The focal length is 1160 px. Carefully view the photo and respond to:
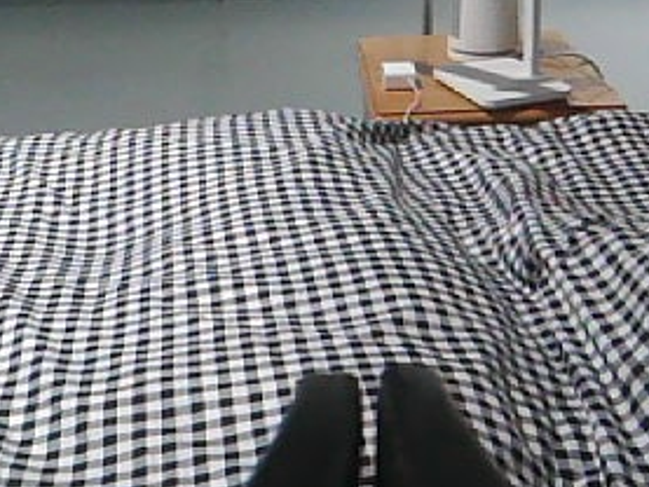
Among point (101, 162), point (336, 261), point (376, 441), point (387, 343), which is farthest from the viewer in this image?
point (101, 162)

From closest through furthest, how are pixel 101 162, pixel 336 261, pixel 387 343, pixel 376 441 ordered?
1. pixel 376 441
2. pixel 387 343
3. pixel 336 261
4. pixel 101 162

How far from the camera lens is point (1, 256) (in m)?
1.19

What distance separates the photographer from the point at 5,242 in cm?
122.5

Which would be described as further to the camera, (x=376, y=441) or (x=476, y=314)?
(x=476, y=314)

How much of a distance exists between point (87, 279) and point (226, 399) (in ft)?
0.98

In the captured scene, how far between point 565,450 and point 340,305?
0.737ft

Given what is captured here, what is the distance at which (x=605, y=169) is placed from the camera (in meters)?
1.41

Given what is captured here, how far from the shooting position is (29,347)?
3.202ft

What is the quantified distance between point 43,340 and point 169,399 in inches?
6.63

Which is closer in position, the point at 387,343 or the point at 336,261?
the point at 387,343

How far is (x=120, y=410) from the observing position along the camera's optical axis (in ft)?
2.85

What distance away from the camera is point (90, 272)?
1.13 m

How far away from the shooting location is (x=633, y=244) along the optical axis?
102.3 centimetres

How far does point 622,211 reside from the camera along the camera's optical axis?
4.110 ft

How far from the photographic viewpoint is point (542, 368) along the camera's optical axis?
0.97 meters

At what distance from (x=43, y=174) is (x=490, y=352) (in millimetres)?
678

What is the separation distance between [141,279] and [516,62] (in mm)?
1079

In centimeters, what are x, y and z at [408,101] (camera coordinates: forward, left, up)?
(182.7, -13.6, 22.5)

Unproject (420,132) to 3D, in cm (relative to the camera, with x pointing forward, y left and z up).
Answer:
(158.7, -13.4, 15.3)

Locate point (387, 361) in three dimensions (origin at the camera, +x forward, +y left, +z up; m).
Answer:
(0.894, -0.049, -0.092)

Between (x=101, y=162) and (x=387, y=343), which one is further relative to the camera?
(x=101, y=162)

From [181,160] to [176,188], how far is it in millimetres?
77
